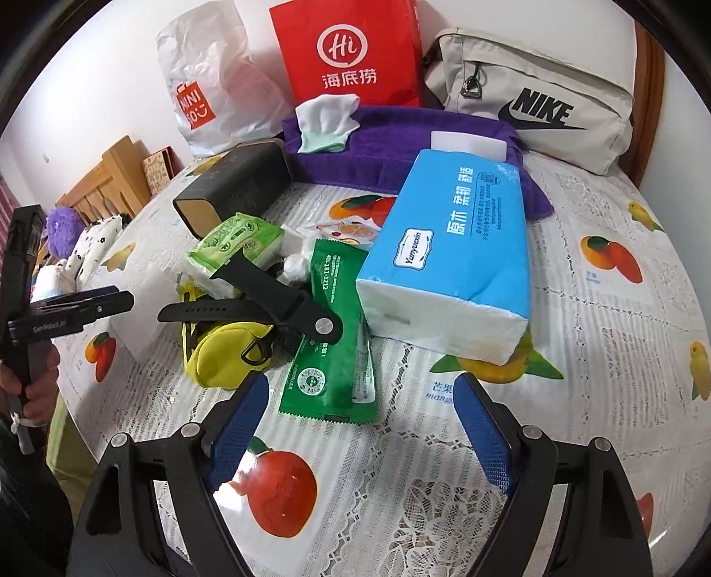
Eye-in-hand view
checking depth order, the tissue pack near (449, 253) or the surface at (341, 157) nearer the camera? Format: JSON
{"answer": "tissue pack near (449, 253)"}
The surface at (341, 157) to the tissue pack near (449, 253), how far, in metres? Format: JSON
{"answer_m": 0.189}
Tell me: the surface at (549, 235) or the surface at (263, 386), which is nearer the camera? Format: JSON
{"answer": "surface at (263, 386)"}
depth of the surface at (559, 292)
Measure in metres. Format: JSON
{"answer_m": 0.170}
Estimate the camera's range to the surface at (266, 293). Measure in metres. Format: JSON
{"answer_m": 0.166}
